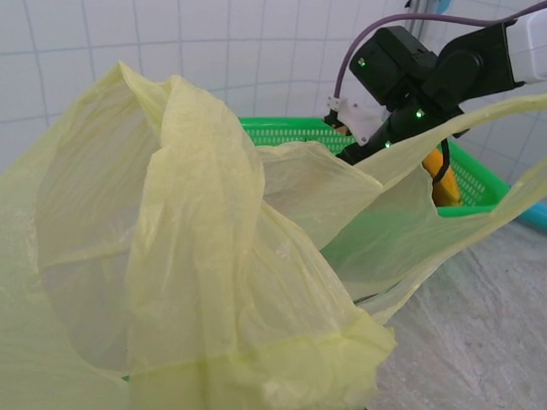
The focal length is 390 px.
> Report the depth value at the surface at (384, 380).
35.3 centimeters
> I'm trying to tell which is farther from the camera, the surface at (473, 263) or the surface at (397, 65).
the surface at (473, 263)
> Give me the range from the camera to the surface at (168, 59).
57.6 centimeters
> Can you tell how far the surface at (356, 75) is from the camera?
42.6 centimeters
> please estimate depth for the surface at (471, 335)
40.4 centimeters
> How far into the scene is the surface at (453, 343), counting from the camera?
39.3 centimeters
